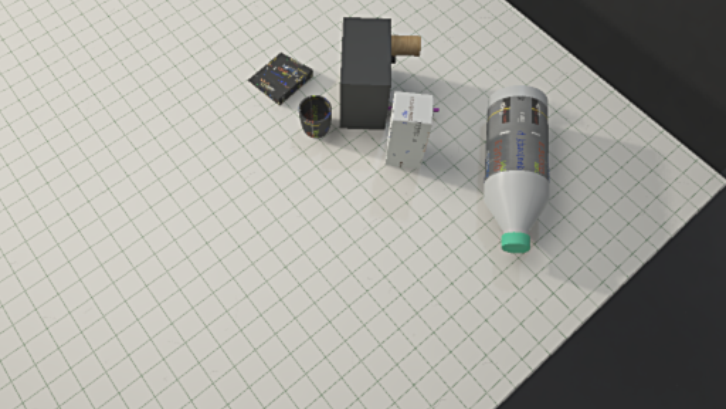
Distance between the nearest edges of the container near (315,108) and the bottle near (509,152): 18.5 centimetres
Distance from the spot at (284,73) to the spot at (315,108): 7.3 centimetres
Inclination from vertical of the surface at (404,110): 90°
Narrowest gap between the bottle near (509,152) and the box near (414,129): 7.1 centimetres
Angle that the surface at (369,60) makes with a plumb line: 90°
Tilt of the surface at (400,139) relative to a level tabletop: 90°
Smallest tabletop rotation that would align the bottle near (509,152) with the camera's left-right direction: 83°
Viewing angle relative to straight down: 24°
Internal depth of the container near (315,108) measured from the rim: 3.3 centimetres
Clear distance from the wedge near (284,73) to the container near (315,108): 3.7 centimetres
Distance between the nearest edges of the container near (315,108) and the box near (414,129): 7.1 centimetres
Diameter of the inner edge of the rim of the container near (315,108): 3.5 centimetres
